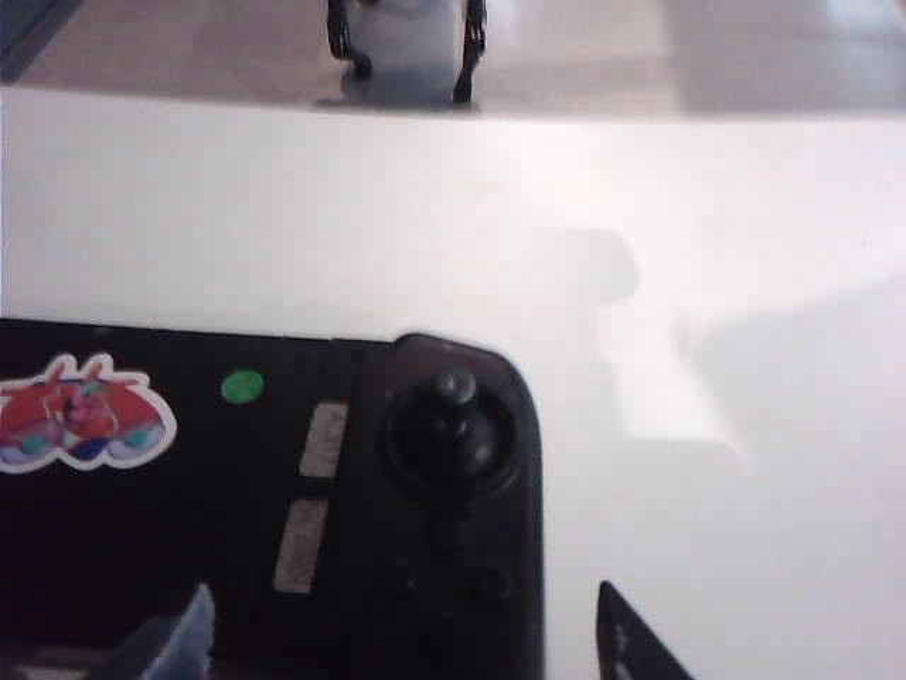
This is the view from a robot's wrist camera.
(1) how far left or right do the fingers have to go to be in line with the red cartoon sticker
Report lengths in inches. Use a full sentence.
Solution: To be in line with the red cartoon sticker, the fingertips should slide 3.3 inches left.
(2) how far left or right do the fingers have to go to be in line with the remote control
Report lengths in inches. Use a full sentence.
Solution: To be in line with the remote control, the fingertips should slide 0.8 inches left.
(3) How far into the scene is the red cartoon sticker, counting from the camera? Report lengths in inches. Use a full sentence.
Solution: The camera sees the red cartoon sticker at a depth of 6.1 inches.
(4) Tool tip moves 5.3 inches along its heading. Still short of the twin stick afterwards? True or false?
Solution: false
